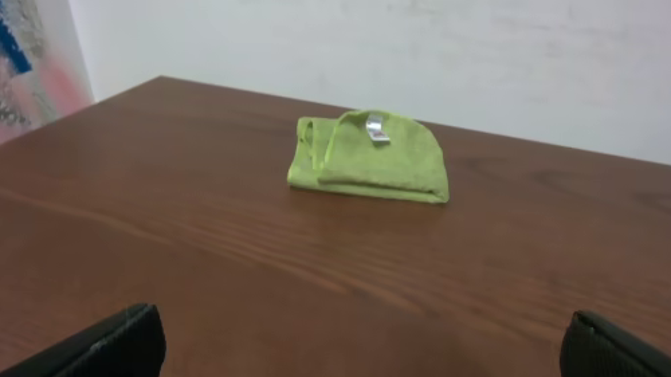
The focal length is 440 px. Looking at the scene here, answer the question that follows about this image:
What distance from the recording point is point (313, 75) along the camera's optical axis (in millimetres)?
691

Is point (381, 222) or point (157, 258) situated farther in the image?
point (381, 222)

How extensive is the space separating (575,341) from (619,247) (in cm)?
37.3

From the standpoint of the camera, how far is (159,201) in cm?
44.2

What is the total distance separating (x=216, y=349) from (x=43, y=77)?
744mm

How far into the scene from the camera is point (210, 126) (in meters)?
0.591

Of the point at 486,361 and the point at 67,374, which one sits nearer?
the point at 67,374

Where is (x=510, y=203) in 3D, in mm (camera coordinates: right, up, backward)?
(186, -16, -452)

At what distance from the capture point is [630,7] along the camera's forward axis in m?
0.498

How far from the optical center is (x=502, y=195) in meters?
0.464

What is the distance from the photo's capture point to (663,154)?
1.825 ft

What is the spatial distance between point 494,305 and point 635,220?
0.218m

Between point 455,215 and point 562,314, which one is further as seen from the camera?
point 455,215

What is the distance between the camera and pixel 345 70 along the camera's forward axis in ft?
2.194

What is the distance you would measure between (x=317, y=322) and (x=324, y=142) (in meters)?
0.215

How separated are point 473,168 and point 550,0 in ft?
0.786

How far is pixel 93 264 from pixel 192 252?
0.076 metres

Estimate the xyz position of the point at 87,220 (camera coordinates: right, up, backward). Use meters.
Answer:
(-0.227, -0.029, -0.414)

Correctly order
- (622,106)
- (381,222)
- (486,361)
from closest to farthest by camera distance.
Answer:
(486,361) < (381,222) < (622,106)

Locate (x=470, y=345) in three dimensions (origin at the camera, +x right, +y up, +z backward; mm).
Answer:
(94, -109, -301)

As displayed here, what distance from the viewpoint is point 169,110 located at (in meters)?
0.635

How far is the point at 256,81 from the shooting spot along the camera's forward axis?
0.734 meters

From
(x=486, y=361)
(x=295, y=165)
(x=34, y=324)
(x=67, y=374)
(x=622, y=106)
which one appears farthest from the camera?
(x=622, y=106)
